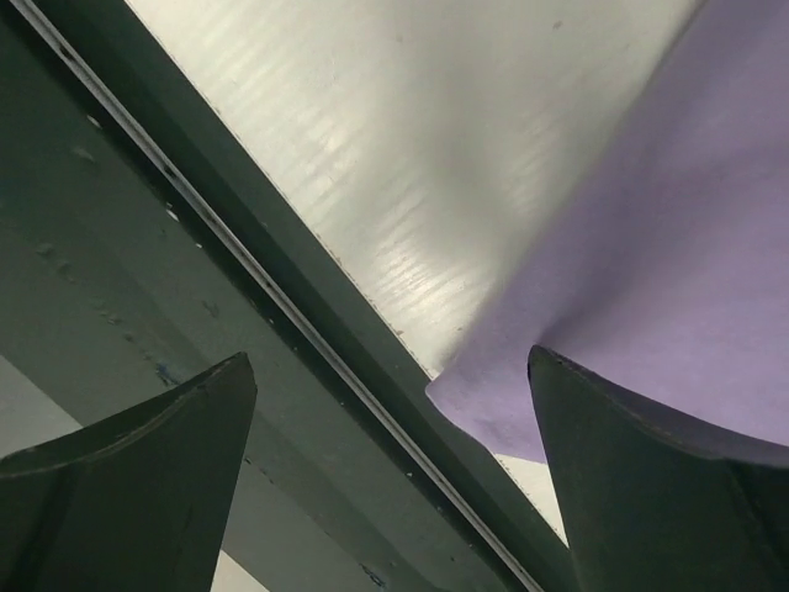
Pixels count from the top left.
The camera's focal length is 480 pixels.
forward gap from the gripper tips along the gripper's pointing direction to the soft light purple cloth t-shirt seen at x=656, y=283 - 2.8 centimetres
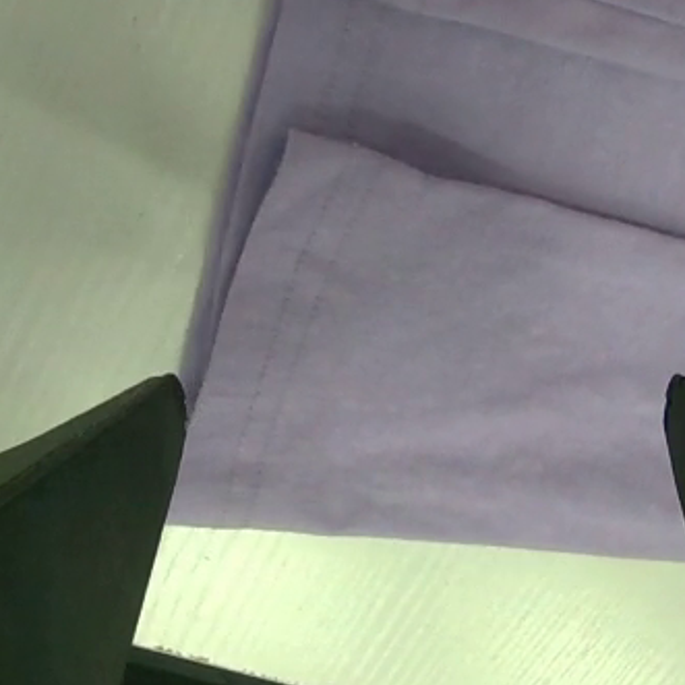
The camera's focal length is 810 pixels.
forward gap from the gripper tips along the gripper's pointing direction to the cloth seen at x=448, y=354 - 3.5 centimetres
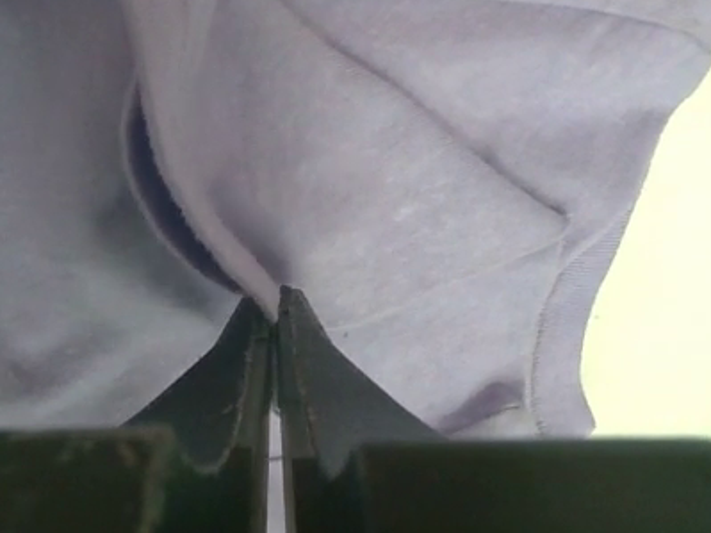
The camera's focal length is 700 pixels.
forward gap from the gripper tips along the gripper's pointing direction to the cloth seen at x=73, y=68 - 1.9 centimetres
